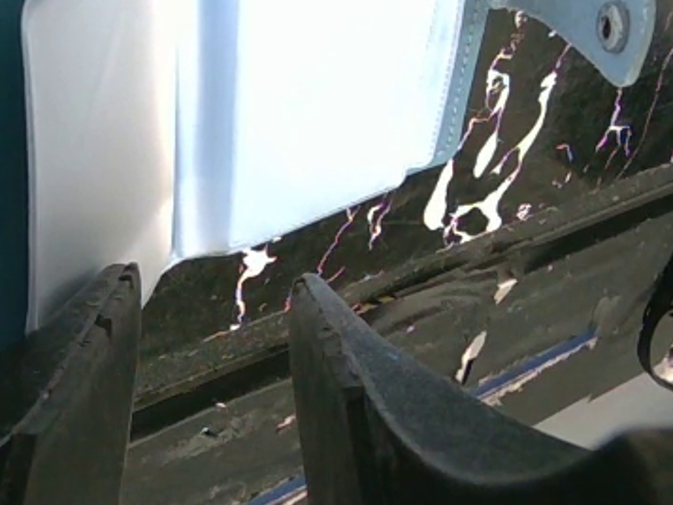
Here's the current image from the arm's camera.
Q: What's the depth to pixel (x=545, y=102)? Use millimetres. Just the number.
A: 245
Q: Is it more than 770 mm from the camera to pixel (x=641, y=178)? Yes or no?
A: No
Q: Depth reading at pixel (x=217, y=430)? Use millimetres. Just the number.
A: 256
